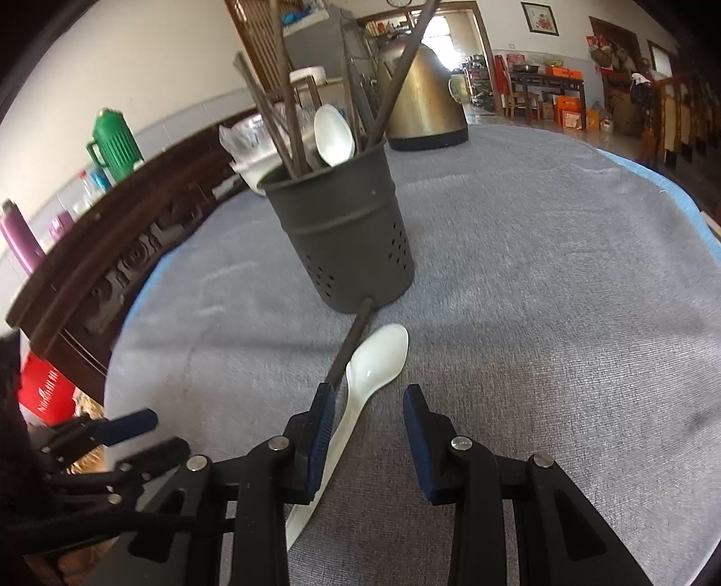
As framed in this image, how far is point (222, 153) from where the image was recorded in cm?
53.2

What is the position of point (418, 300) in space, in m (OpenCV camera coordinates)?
(0.035, -0.012, 0.181)

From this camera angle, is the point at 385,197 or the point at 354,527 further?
the point at 385,197

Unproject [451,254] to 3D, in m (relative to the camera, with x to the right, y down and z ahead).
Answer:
(0.067, -0.049, 0.204)

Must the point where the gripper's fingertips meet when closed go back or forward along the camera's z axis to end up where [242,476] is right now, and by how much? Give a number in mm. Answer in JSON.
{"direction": "back", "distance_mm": 69}

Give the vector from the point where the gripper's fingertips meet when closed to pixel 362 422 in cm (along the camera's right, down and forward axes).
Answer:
(-0.3, 1.8, 0.7)

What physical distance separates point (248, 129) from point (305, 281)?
0.335 meters

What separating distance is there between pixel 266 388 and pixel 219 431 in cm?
4.6

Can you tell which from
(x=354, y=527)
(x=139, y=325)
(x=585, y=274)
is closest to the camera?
(x=354, y=527)

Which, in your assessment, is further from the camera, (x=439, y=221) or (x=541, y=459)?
(x=439, y=221)

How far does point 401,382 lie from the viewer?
0.146 m

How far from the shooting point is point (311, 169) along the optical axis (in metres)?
0.165

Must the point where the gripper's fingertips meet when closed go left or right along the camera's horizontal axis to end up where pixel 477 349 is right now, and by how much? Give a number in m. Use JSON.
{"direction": "right", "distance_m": 0.061}

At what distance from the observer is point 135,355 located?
0.830ft

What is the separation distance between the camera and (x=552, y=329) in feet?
0.444

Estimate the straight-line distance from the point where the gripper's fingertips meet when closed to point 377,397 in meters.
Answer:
0.017

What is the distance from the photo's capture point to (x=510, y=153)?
0.320m

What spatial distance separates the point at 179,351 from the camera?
8.92 inches

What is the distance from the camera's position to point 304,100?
3.881 ft

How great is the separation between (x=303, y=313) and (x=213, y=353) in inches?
3.46

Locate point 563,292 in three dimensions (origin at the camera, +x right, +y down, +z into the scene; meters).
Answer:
(0.131, -0.017, 0.148)

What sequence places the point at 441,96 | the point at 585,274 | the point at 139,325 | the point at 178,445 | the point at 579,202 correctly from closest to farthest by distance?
1. the point at 178,445
2. the point at 585,274
3. the point at 579,202
4. the point at 139,325
5. the point at 441,96

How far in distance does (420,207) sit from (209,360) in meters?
0.246

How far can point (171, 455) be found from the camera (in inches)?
4.77

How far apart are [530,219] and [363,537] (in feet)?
0.866

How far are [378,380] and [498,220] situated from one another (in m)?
0.179

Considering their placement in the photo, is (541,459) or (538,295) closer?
(541,459)
